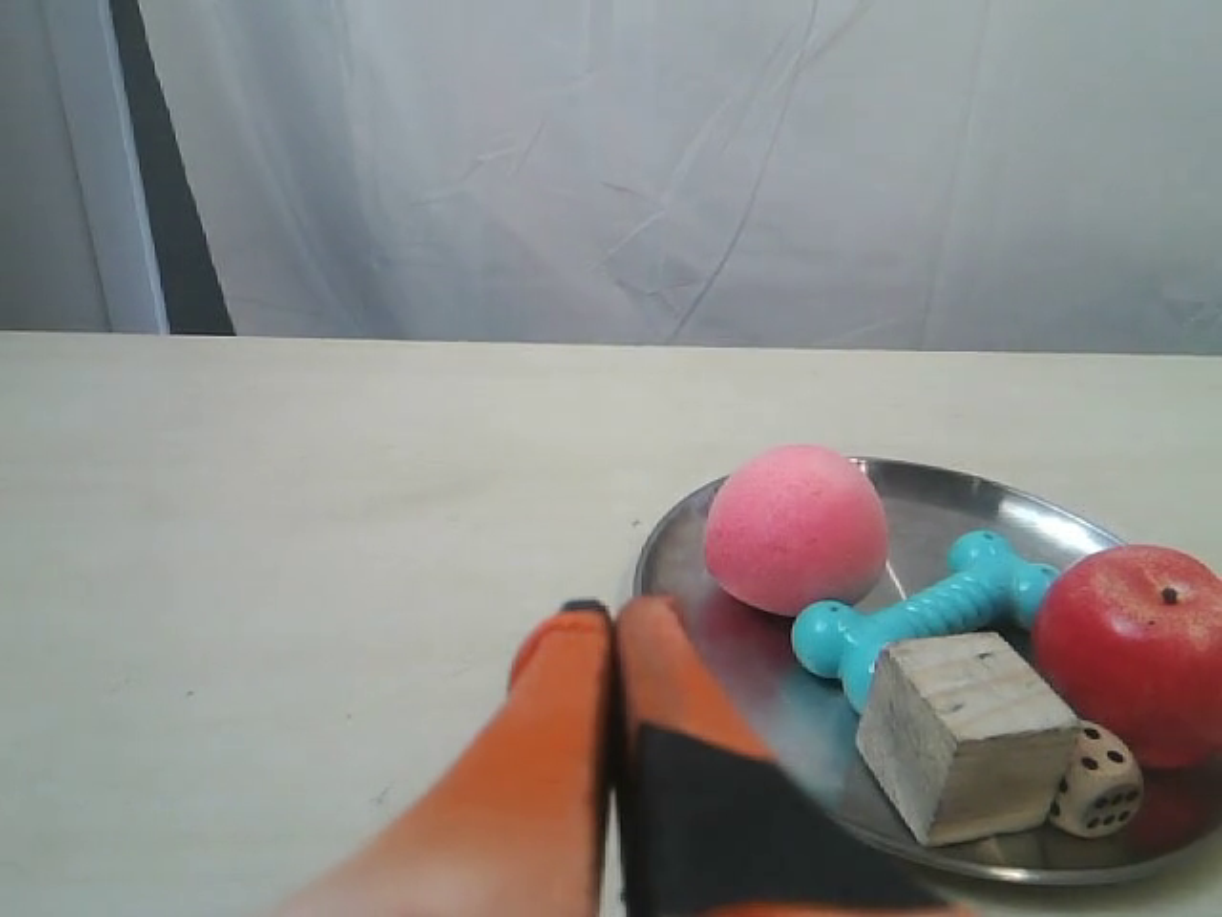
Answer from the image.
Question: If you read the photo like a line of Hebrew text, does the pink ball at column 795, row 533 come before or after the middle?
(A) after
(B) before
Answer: B

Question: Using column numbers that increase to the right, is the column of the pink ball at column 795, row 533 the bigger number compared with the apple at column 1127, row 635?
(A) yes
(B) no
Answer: B

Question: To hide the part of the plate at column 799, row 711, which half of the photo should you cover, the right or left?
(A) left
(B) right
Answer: B

